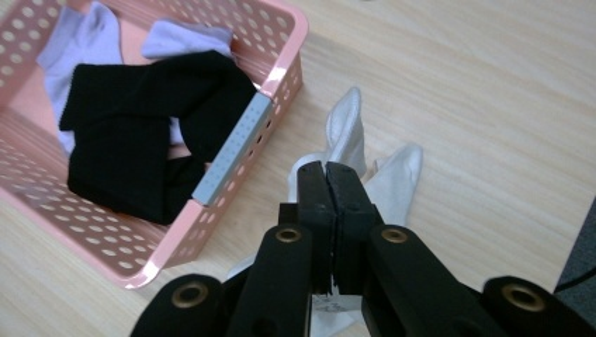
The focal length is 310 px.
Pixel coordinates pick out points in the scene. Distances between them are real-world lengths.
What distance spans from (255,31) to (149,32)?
121 millimetres

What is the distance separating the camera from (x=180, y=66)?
0.879 ft

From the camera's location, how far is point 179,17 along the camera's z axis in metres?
0.305

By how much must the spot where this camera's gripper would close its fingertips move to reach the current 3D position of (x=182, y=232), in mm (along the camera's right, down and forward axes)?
(-78, 32, 70)

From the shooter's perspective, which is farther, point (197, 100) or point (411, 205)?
point (197, 100)

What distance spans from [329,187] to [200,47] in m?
0.234

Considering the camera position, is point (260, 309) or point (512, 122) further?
point (512, 122)

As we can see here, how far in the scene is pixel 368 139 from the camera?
0.872ft

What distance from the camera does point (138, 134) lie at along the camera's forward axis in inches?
10.42

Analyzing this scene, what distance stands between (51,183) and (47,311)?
11.5 cm

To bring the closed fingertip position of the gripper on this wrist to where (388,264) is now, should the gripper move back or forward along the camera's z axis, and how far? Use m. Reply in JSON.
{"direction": "back", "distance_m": 0.051}

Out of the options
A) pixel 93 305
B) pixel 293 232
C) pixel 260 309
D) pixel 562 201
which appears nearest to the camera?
pixel 260 309

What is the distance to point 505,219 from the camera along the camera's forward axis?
23.7 cm

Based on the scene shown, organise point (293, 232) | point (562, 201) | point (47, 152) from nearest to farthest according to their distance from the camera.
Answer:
point (293, 232) < point (562, 201) < point (47, 152)

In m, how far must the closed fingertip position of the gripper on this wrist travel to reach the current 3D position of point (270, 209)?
0.155

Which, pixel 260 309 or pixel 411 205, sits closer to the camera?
pixel 260 309

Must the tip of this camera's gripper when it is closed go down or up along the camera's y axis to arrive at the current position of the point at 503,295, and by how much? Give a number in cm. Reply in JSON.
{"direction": "down", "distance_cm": 1.7}

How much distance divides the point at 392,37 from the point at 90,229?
29.7cm

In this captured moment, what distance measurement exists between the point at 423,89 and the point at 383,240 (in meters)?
0.237

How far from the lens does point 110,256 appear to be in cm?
19.4

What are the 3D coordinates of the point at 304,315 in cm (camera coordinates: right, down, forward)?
(0.1, 2.4, 4.9)

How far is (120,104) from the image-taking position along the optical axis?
0.271 meters

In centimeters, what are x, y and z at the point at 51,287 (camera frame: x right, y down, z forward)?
(-22.0, 10.7, 27.1)

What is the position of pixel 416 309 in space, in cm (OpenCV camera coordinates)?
(1.9, 2.3, 5.0)

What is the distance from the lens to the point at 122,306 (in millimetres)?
259

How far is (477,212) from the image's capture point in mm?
241

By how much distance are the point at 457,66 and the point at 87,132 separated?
333 mm
